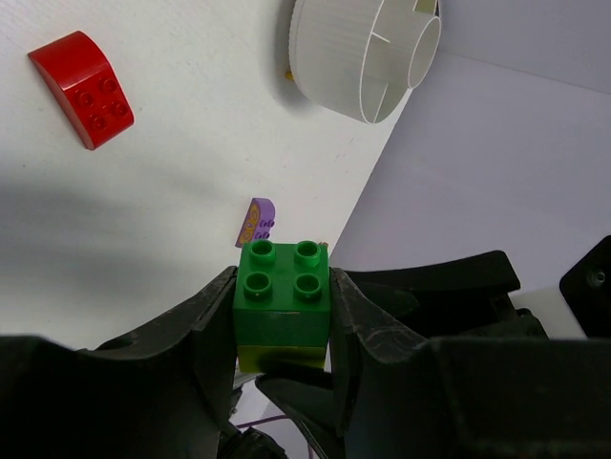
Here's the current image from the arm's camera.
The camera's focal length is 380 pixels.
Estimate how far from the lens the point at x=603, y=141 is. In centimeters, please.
65.3 centimeters
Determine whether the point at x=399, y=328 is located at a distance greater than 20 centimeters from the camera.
nope
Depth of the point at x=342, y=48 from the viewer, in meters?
0.304 meters
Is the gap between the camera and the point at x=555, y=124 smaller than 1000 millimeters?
yep
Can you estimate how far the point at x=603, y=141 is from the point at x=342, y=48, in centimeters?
61.1 centimeters
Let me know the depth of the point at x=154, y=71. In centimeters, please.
25.9 centimeters
